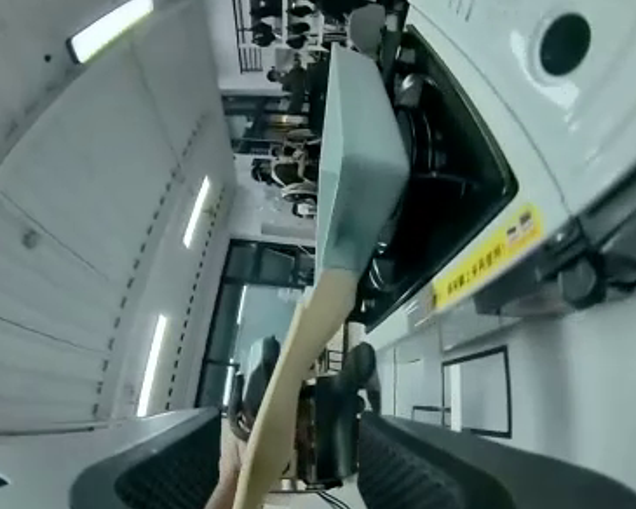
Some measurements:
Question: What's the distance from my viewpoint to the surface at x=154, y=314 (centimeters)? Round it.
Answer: 316

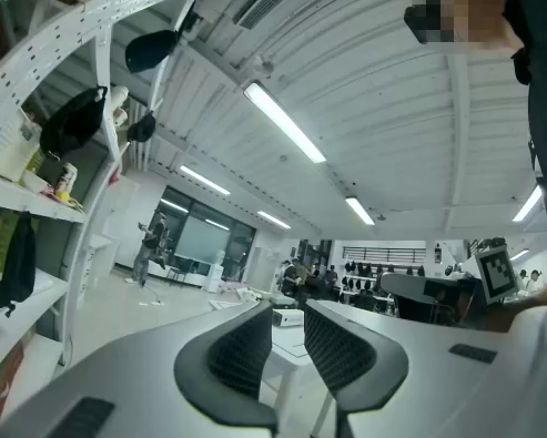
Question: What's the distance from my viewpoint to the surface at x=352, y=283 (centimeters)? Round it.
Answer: 391

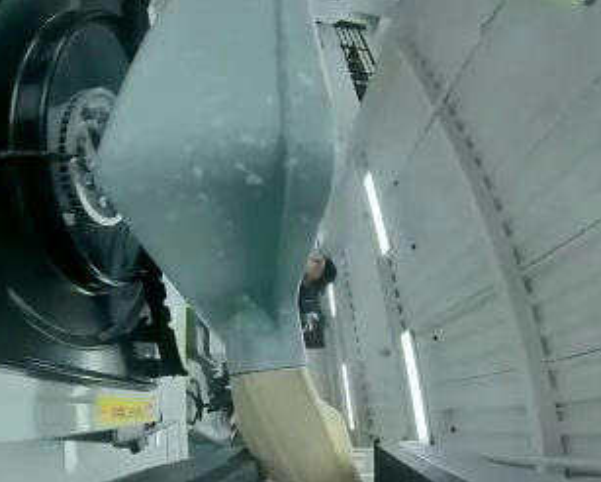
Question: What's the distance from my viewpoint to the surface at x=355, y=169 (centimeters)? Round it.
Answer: 449

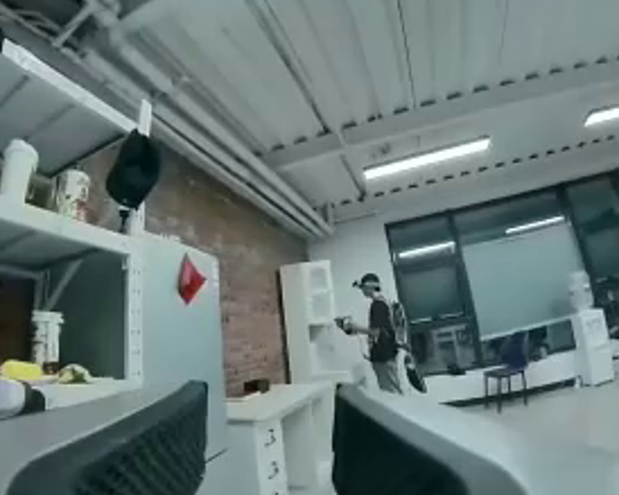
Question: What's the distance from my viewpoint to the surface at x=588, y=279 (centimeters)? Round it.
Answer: 365

